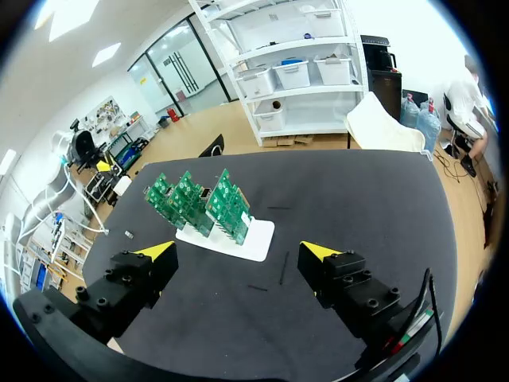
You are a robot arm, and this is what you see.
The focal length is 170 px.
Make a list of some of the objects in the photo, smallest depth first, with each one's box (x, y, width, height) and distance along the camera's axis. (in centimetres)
1. green circuit board: [207, 169, 44, 76], 22.9 cm
2. green circuit board: [167, 171, 47, 66], 26.5 cm
3. white plastic stand: [176, 218, 99, 44], 28.4 cm
4. green circuit board: [146, 173, 40, 56], 28.6 cm
5. white plastic bin: [313, 55, 39, 30], 91.7 cm
6. black chair: [199, 134, 25, 24], 106.7 cm
7. white plastic bin: [273, 60, 37, 30], 107.4 cm
8. white metal shelf: [245, 79, 118, 24], 107.7 cm
9. white plastic bin: [236, 68, 40, 31], 119.4 cm
10. white metal shelf: [258, 107, 89, 31], 146.3 cm
11. white plastic bin: [253, 100, 33, 32], 150.8 cm

